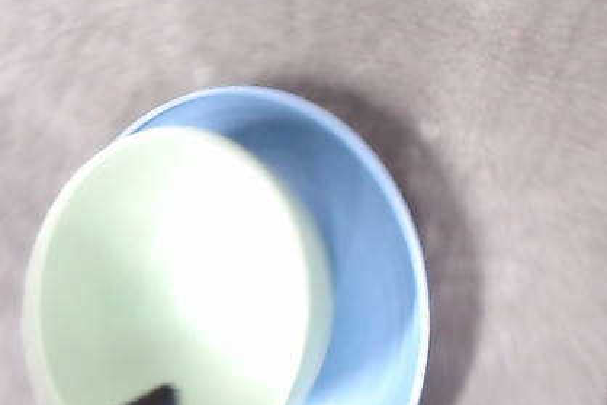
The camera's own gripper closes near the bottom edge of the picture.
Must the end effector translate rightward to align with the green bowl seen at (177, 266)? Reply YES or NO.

NO.

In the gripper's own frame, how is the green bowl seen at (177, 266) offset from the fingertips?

Left by 99 mm, down by 44 mm, forward by 170 mm.

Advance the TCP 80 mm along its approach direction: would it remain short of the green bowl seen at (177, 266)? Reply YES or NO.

YES.

